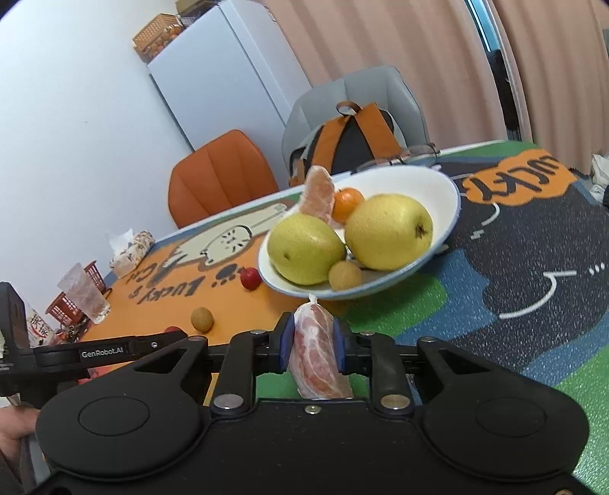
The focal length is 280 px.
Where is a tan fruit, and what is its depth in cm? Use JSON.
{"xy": [345, 275], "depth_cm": 21.4}
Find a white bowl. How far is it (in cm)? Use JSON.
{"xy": [426, 183], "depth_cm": 27.3}
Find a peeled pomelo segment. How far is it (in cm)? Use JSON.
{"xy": [318, 352], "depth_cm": 11.4}
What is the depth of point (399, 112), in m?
0.647
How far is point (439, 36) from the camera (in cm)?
96.2
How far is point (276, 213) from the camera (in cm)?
47.1
